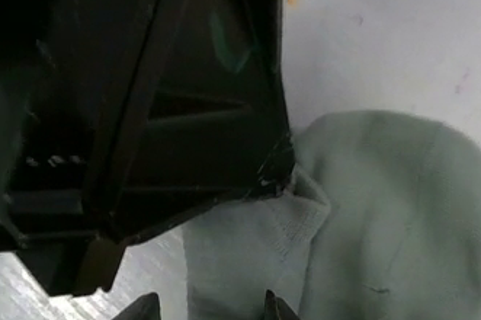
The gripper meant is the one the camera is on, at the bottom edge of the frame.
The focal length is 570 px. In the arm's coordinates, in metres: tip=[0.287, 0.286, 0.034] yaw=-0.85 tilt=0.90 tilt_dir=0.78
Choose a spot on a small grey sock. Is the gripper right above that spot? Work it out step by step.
Small grey sock: at (244, 246)
Where the gripper would land: (219, 302)
Gap right in the picture: about 0.008 m
Gap up in the picture: about 0.017 m
Picture right, in the arm's axes = (cos(yaw), sin(yaw)) = (cos(-0.85), sin(-0.85)) = (0.660, -0.751)
Picture up, in the arm's axes = (-sin(yaw), cos(yaw)) = (0.751, 0.660)
Move = gap right * picture right + gap up * picture up = 0.008 * (0.660, -0.751) + 0.017 * (0.751, 0.660) = (0.018, 0.005) m
Target = tip + move = (0.287, 0.286) + (0.018, 0.005) = (0.305, 0.291) m
Distance to move = sqrt(0.018^2 + 0.005^2) = 0.019 m
Lined up (within 0.02 m)? 0.019 < 0.02, so yes
